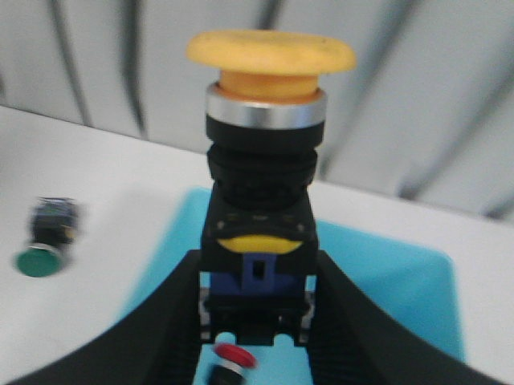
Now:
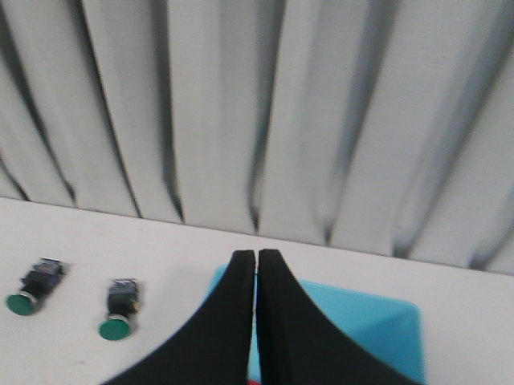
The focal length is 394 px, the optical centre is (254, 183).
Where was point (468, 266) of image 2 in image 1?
[484, 217]
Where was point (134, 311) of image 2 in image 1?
[67, 240]
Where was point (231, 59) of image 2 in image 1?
out of view
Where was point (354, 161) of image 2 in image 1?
[384, 63]
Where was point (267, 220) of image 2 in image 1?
hidden
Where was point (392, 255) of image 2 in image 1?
[397, 195]
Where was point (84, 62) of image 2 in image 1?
out of view
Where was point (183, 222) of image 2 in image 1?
[144, 137]
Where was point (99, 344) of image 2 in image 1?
[16, 281]
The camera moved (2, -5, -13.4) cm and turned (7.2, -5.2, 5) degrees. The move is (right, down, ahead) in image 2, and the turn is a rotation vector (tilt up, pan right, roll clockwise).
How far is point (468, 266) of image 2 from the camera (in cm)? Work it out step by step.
Match in image 1: (484, 217)
Lens distortion: small
Without the rotation = (484, 217) rotated by (-7.2, 5.2, -5) degrees = (544, 248)
Disparity in x = 544 - 468 = 76 px
Pixels from centre = 544 - 254 = 290 px
Depth = (focal length × move right - pixels from centre × move ahead) / disparity = (394 × 2 - 290 × (-13.4)) / 76 = (788 - (-3886)) / 76 = 4674 / 76 = 61.5 cm
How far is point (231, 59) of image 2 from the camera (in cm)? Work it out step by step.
Match in image 1: out of view, so can't triangulate
Depth by eye ≈ 44.9 cm
